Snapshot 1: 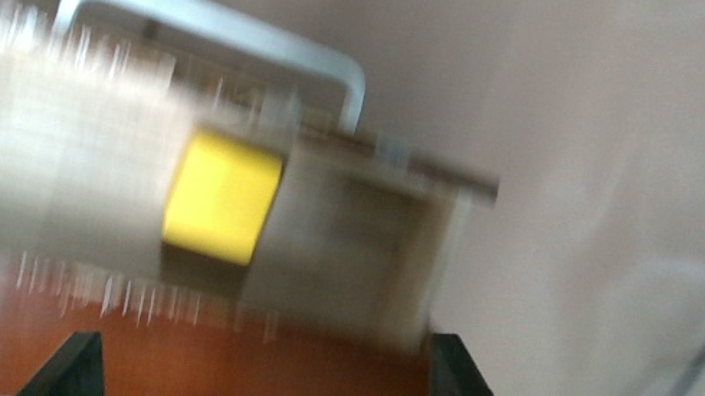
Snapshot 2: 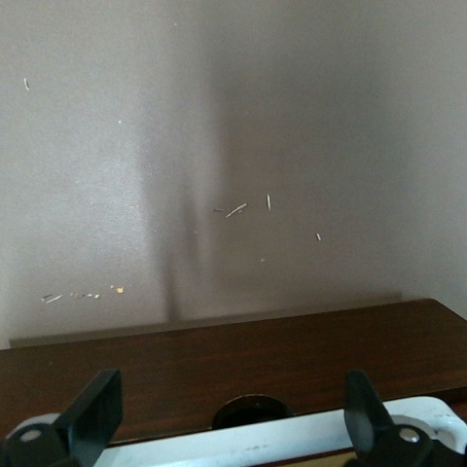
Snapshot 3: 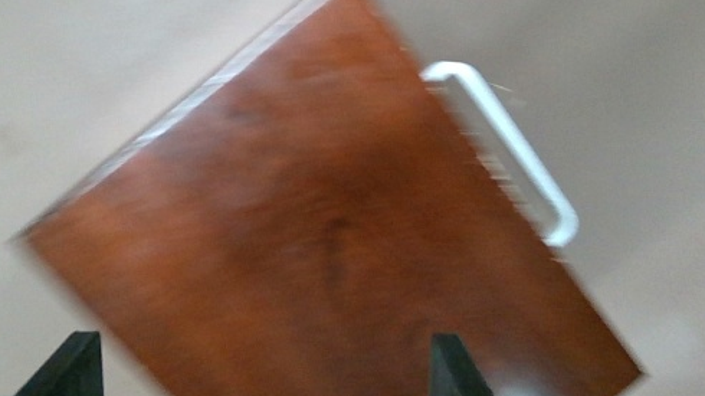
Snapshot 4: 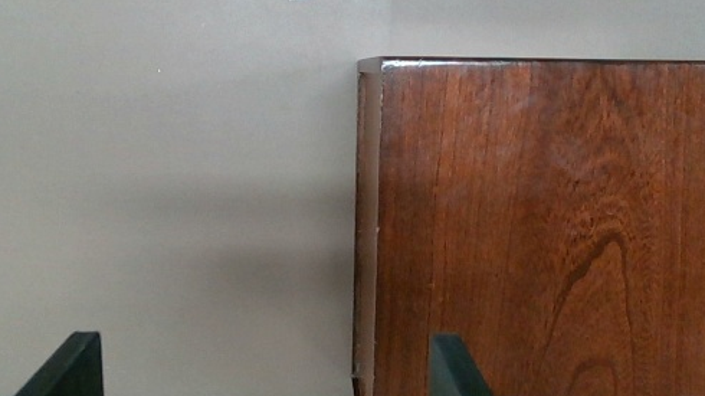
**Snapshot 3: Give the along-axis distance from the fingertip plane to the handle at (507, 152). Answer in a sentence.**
The axial distance from the jaws to the handle at (507, 152) is 25.6 cm.

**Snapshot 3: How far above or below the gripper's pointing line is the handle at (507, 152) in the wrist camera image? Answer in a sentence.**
In the gripper's frame, the handle at (507, 152) sits relative to its pointing line, up or down, at 2.8 cm up.

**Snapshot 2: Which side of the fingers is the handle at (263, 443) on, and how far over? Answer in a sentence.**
The arm's lateral step to align the jaws with the handle at (263, 443) is 1.3 cm to the right.

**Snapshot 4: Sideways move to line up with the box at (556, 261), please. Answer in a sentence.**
In the left-right direction, the box at (556, 261) is displaced from the claw by 17.9 cm to the right.

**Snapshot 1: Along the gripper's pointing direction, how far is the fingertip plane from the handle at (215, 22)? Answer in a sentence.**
The approach-axis offset between the TCP and the handle at (215, 22) is 28.9 cm.

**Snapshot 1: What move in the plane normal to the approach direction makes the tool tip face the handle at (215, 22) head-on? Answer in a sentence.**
Pointing the fingers straight at the handle at (215, 22) calls for a shift of 5.9 cm to the left and 12.7 cm up.

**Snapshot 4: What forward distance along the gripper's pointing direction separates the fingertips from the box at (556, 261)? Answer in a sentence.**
Moving straight along its axis, the tool tip reaches the level of the box at (556, 261) after 20.2 cm.

